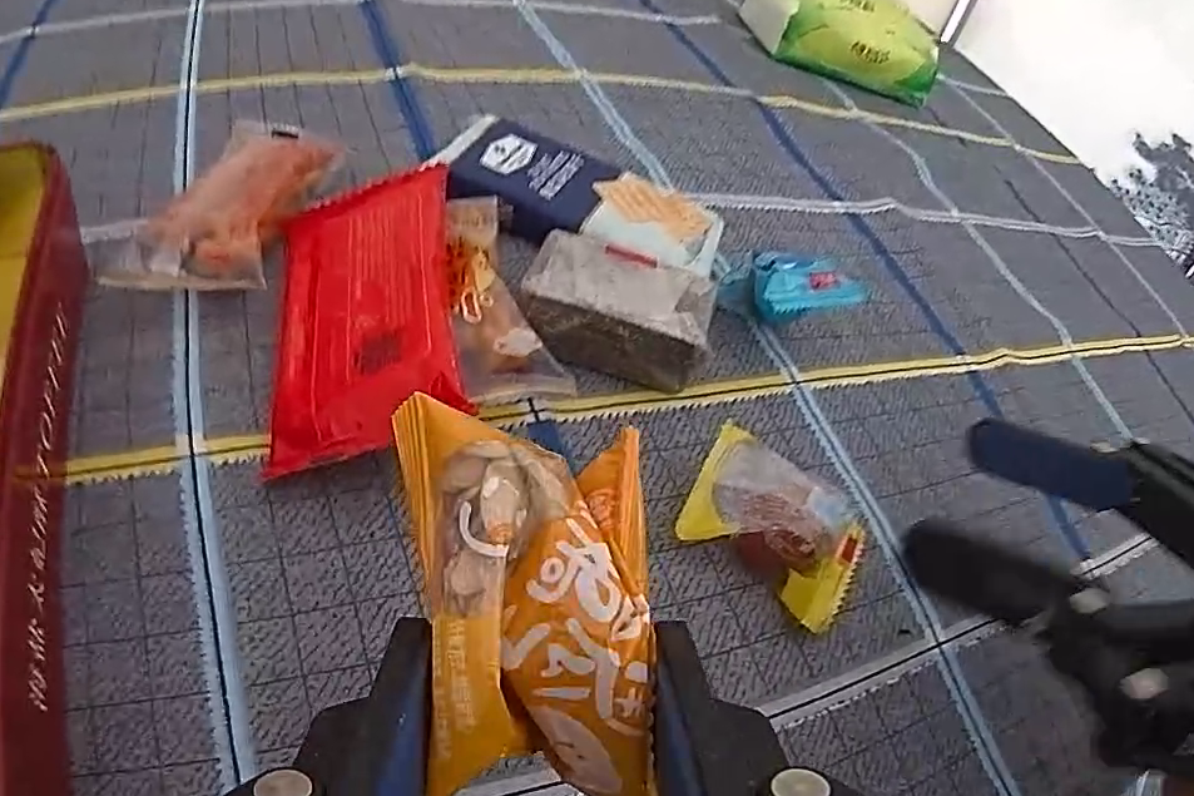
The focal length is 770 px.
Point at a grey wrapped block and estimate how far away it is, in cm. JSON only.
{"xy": [619, 311], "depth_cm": 23.8}
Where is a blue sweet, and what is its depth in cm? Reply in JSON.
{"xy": [794, 286], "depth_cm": 26.5}
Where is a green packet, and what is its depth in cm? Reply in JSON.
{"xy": [845, 29], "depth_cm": 45.6}
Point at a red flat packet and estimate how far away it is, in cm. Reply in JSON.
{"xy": [362, 336], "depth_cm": 21.4}
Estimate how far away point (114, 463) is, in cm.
19.8
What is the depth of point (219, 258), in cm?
22.7
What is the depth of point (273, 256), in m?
0.26
